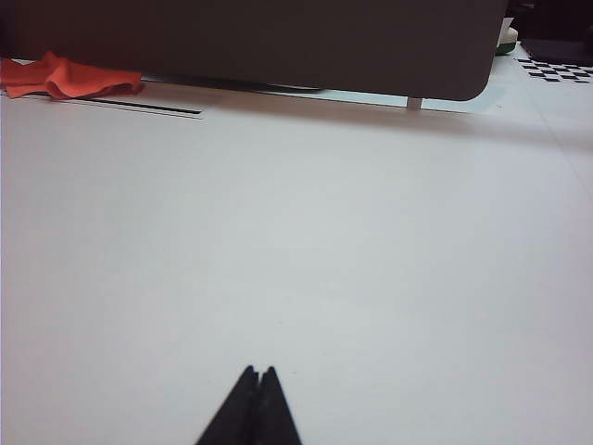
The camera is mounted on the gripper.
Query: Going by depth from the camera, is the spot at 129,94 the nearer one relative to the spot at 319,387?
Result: no
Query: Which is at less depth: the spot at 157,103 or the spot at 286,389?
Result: The spot at 286,389 is the nearer one.
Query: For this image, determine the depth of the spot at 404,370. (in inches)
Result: I'd estimate 10.5 inches.
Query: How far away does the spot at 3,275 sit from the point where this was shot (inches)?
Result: It's about 13.1 inches away.
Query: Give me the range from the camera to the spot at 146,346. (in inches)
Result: The depth is 11.0 inches.
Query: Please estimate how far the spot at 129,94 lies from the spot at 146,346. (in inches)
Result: That's roughly 22.9 inches.
